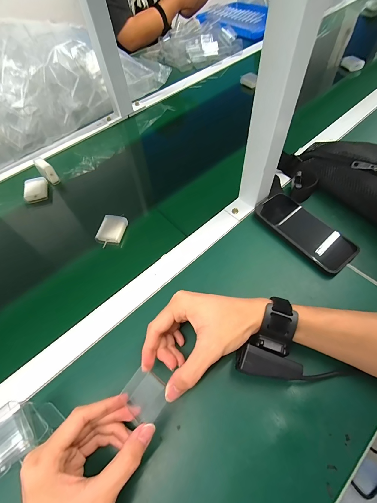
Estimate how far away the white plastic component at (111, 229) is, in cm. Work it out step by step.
Opposite edges: (118, 215), (103, 248)
True span ≈ 6.4 cm
Span in pixels = √((118 − 103)² + (248 − 215)²) = 36 px
Focal length ≈ 240 px
Depth = focal length × true span / span in pixels = 240 × 6.4 / 36 = 42.7 cm
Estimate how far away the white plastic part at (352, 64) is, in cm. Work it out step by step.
Opposite edges: (340, 63), (365, 63)
True span ≈ 7.4 cm
Span in pixels = 365 − 340 = 25 px
Depth = focal length × true span / span in pixels = 240 × 7.4 / 25 = 71.0 cm
